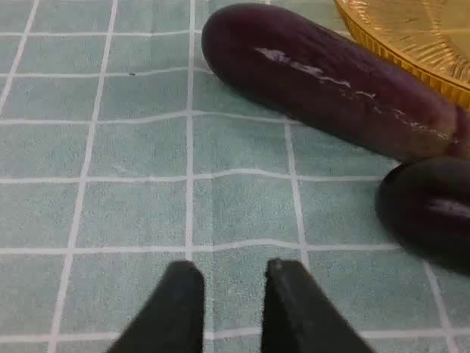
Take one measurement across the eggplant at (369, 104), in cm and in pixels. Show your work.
Physical span ≈ 4.0 cm
Edges: (352, 143), (388, 61)
Apparent span = √((388 - 352)² + (143 - 61)²) = 90 px
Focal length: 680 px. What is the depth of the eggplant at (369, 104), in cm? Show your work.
Distance = focal length × physical span / apparent span = 680 × 4.0 / 90 = 30.2 cm
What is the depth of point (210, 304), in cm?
25.6
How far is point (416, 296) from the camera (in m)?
0.259
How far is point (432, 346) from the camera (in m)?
0.245
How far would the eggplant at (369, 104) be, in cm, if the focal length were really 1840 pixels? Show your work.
Distance = focal length × physical span / apparent span = 1840 × 4.0 / 90 = 81.8 cm
